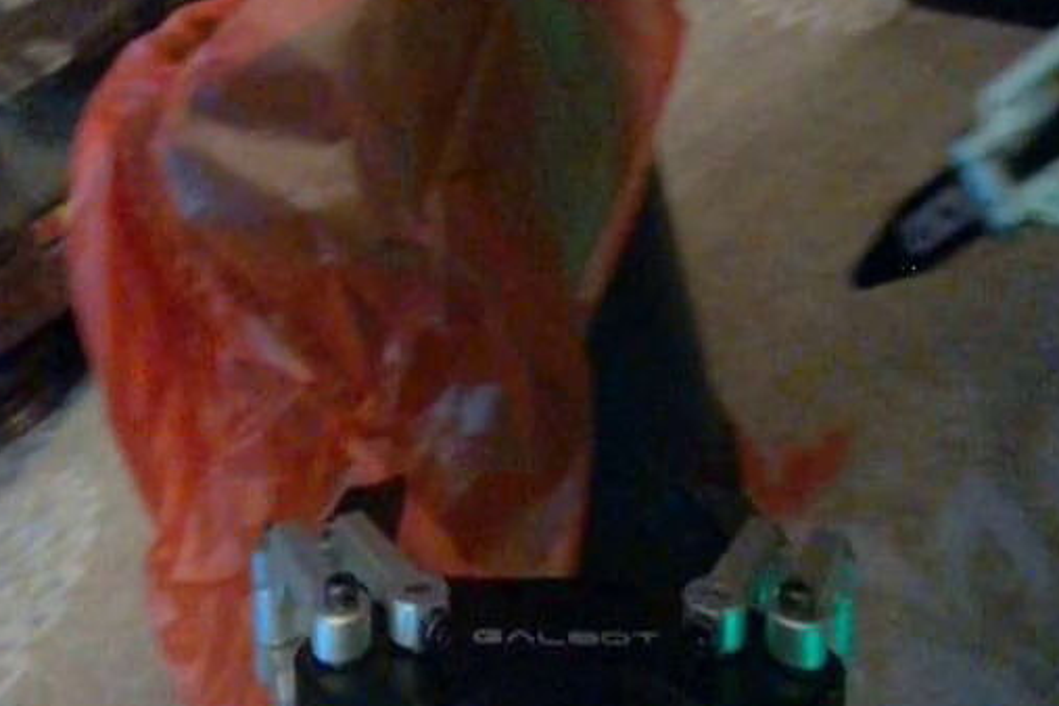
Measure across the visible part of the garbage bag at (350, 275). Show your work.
True size ≈ 17.7 cm
Edge pixels: (71, 220), (583, 322)
Size in the image = √((583 - 71)² + (322 - 220)²) = 522 px
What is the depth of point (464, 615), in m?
0.134
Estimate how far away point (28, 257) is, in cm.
75.1
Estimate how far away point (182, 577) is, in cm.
23.3
